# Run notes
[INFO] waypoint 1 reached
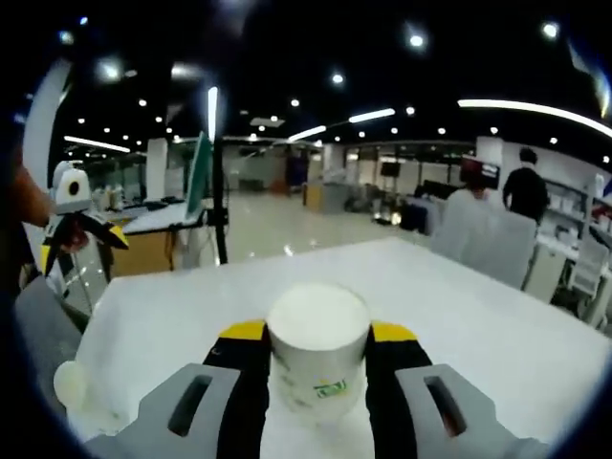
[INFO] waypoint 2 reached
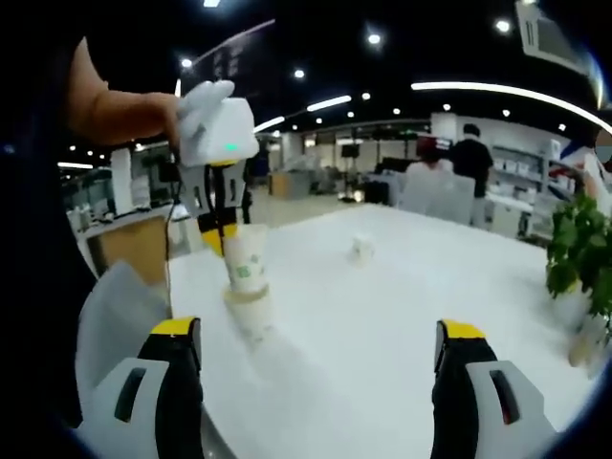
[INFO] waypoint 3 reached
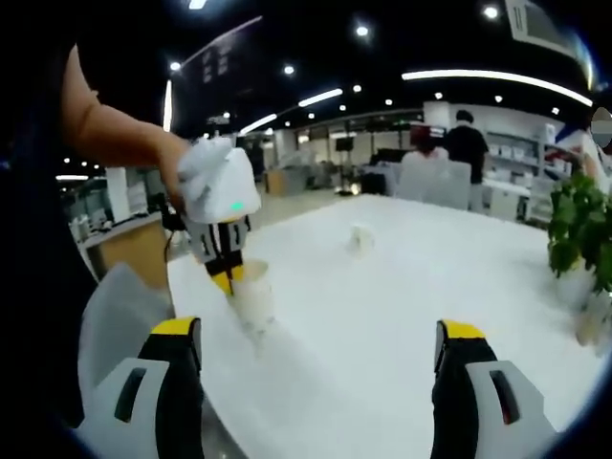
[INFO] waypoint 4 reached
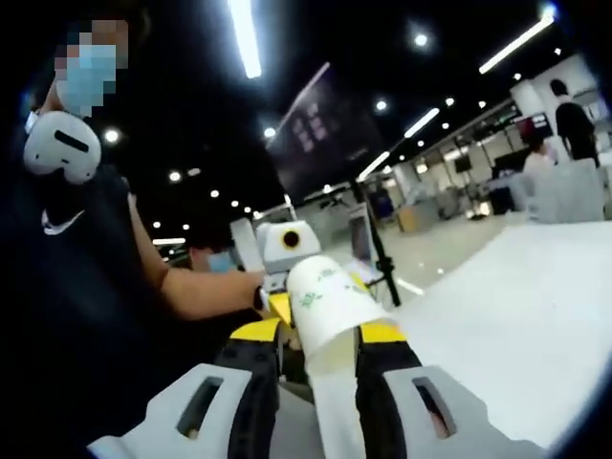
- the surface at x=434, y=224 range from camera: 4.94m
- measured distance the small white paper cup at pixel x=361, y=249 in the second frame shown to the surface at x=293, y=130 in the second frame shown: 6.07m
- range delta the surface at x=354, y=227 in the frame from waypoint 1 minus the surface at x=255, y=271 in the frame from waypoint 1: 3.67m
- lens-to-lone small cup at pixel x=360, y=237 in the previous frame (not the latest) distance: 0.52m
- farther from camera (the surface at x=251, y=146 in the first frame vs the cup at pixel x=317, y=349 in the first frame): the surface at x=251, y=146 in the first frame
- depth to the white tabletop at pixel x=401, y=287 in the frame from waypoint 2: 0.44m
